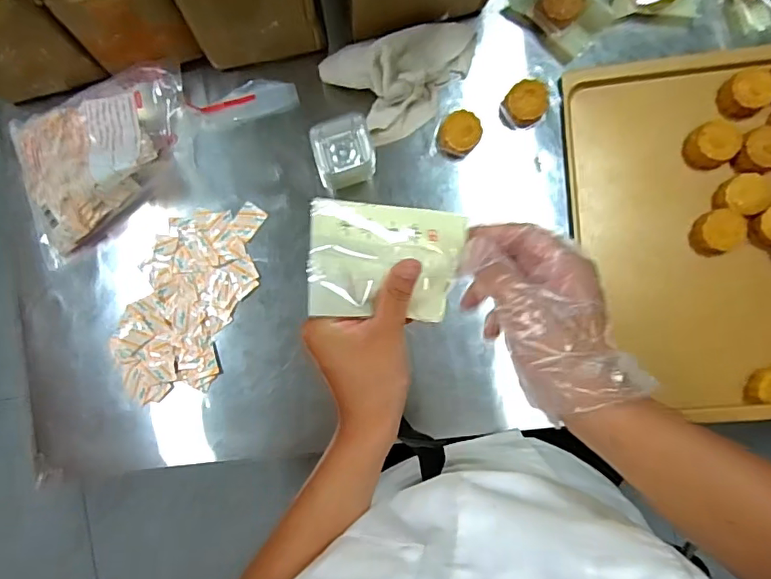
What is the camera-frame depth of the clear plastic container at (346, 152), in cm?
64.0
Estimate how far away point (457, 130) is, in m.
0.634
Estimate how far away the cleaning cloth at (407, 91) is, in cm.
63.7
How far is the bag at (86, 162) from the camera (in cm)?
67.2
